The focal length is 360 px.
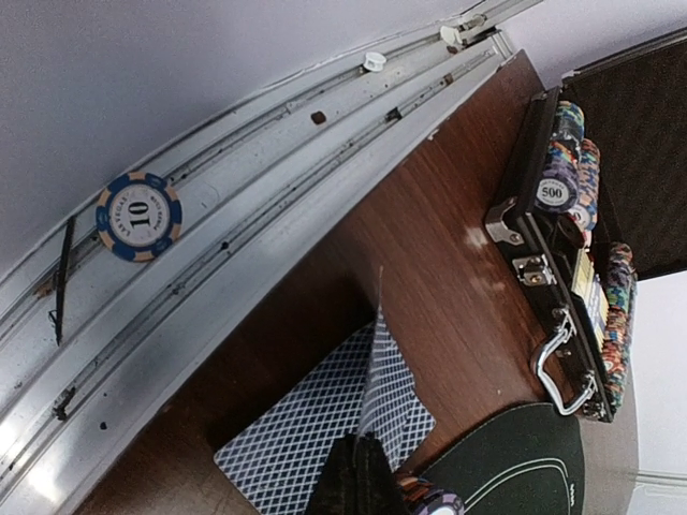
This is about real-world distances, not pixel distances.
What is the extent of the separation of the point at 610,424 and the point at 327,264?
532 millimetres

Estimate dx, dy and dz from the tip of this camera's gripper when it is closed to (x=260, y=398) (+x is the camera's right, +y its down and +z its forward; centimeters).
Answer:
(-3.4, -0.6, 2.6)

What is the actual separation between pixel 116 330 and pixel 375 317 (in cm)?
10.4

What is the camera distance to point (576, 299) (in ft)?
0.72

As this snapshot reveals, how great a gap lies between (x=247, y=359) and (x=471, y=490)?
16.3 cm

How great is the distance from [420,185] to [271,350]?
11.2 centimetres

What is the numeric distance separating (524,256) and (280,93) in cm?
17.6

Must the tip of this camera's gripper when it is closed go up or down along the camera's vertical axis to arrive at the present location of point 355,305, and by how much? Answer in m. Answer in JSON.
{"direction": "up", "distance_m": 0.037}

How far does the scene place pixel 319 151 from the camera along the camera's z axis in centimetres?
16.8

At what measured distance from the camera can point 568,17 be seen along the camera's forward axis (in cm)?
28.7

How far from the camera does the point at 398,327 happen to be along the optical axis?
162mm

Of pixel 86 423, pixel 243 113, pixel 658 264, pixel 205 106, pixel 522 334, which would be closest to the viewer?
pixel 86 423

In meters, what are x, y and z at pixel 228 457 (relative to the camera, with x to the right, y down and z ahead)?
(-0.041, 0.062, 0.103)

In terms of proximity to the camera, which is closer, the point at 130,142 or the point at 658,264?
the point at 130,142

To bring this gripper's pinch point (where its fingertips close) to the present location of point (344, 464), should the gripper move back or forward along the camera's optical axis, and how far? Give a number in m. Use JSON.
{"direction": "back", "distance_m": 0.018}

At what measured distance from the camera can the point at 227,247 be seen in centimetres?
13.5

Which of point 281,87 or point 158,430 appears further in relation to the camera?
point 281,87

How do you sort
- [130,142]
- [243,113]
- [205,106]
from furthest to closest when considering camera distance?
[243,113] → [205,106] → [130,142]

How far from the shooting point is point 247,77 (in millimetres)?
152

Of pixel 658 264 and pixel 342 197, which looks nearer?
pixel 342 197

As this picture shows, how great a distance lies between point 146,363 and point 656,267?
0.54 metres

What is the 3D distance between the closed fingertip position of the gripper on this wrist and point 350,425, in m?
0.03

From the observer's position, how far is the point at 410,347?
0.542 ft

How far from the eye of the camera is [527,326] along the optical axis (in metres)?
0.24

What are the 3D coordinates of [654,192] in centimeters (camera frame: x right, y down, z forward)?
(34.2, -8.6, 30.7)

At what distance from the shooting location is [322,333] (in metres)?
0.14

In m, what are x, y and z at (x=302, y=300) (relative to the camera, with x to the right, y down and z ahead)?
(-0.019, 0.012, 0.134)
